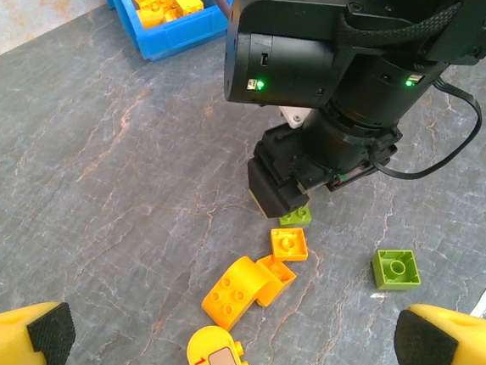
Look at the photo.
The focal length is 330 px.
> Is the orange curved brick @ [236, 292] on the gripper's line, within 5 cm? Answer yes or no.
No.
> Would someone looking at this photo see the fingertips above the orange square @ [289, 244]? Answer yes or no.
No.
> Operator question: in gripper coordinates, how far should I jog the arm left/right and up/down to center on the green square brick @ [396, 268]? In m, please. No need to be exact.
0.15 m right / 0.12 m down.
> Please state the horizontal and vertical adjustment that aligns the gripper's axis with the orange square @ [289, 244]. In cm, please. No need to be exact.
5 cm right / 12 cm down.
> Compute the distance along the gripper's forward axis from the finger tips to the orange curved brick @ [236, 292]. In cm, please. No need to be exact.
About 15 cm.
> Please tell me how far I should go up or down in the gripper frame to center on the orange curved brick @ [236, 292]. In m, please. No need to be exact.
0.12 m down.
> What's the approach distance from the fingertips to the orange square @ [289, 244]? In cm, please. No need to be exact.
About 21 cm.
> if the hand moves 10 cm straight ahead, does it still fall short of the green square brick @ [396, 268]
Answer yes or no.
Yes.
